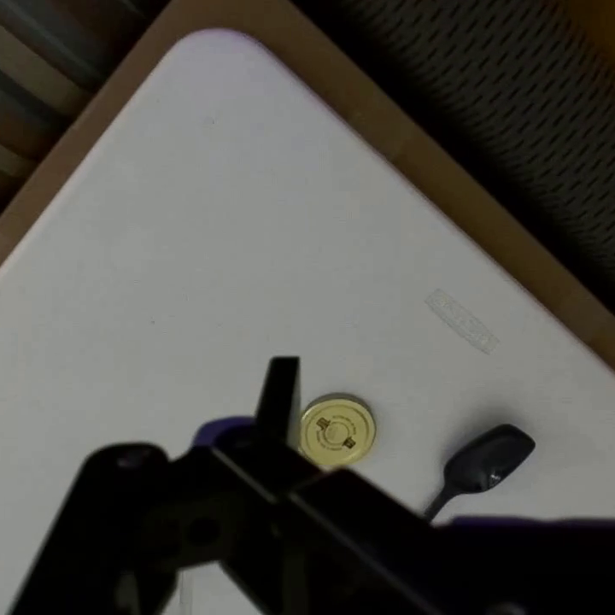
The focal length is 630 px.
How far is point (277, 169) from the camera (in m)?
0.466
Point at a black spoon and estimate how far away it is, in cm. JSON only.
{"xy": [494, 453], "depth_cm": 55.6}
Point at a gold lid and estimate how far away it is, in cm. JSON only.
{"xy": [338, 424], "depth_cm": 53.2}
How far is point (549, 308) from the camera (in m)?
0.565
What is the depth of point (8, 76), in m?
0.465
